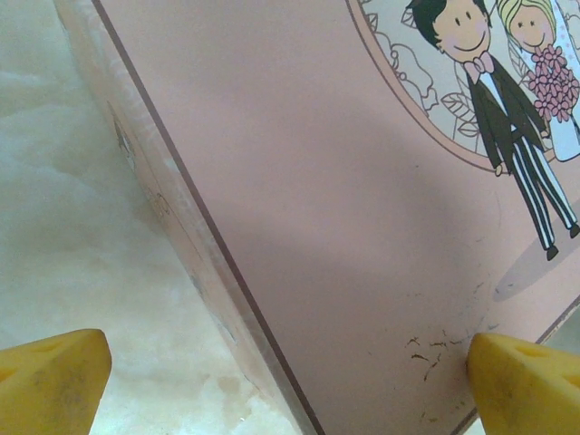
Q: Based on this photo, what's the distance between pixel (350, 35) and the pale table at (72, 181)? A rough figure will do.
A: 116 mm
Q: Work out how far the pale table at (72, 181) is from the camera's viewpoint. A rough figure will do.
A: 139 mm
Q: whats closer to the camera pixel (77, 73) or pixel (350, 35)
A: pixel (350, 35)
Q: Could you estimate how far pixel (391, 235) is from the camera? A rough figure will do.
A: 89 mm
Q: How far is pixel (410, 189) from where the picture was taken? A rough figure will do.
A: 93 mm
Q: Which is nearest the camera out of pixel (192, 75) and pixel (60, 61)?
A: pixel (192, 75)
Q: What's the 3D distance pixel (410, 189) to pixel (60, 61)? A rough figure will do.
A: 145 mm
